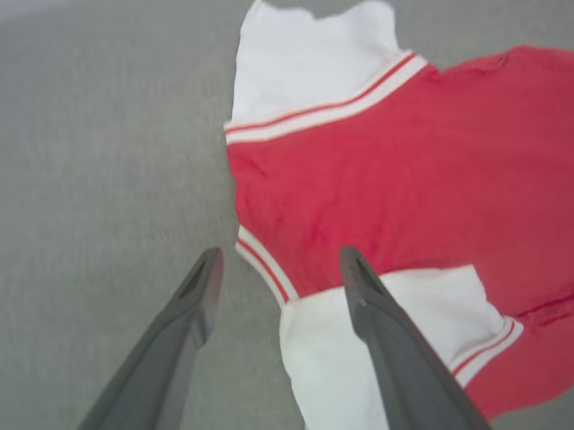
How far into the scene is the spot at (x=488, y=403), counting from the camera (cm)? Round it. 19
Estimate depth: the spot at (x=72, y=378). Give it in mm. 186
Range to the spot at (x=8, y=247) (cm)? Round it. 21
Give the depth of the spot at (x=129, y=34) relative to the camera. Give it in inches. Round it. 10
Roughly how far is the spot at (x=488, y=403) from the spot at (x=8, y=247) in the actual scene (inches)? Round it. 14
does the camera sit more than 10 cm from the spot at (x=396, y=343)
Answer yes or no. No.
